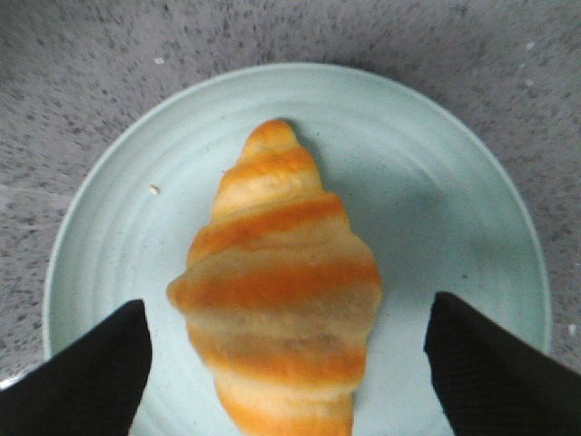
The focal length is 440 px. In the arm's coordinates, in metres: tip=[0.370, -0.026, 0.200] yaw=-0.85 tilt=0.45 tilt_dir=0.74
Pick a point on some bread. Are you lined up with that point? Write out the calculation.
Bread: pixel (277, 291)
Spot straight below the gripper: (296, 308)
Offset right in the image ≈ -0.007 m
Offset up in the image ≈ 0.006 m
Image right, in the arm's axes = (cos(yaw), sin(yaw)) = (cos(-0.85), sin(-0.85)) = (0.660, -0.751)
Image up, in the arm's axes = (-sin(yaw), cos(yaw)) = (0.751, 0.660)
Move = offset right × image right + offset up × image up = -0.007 × (0.660, -0.751) + 0.006 × (0.751, 0.660) = (0.000, 0.009) m
Goal = tip + move = (0.370, -0.026) + (0.000, 0.009) = (0.370, -0.017) m
Length of the move = √(0.000² + 0.009²) = 0.009 m
Lined up (within 0.02 m)? 0.009 < 0.02, so yes
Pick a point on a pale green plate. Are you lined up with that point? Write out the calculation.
Pale green plate: pixel (436, 172)
Spot straight below the gripper: (296, 308)
Offset right in the image ≈ 0.067 m
Offset up in the image ≈ 0.055 m
Image right, in the arm's axes = (cos(yaw), sin(yaw)) = (cos(-0.85), sin(-0.85)) = (0.660, -0.751)
Image up, in the arm's axes = (-sin(yaw), cos(yaw)) = (0.751, 0.660)
Move = offset right × image right + offset up × image up = 0.067 × (0.660, -0.751) + 0.055 × (0.751, 0.660) = (0.086, -0.014) m
Goal = tip + move = (0.370, -0.026) + (0.086, -0.014) = (0.456, -0.040) m
Length of the move = √(0.086² + (-0.014)²) = 0.087 m
Lined up (within 0.02 m)? 0.087 ≥ 0.02, so no
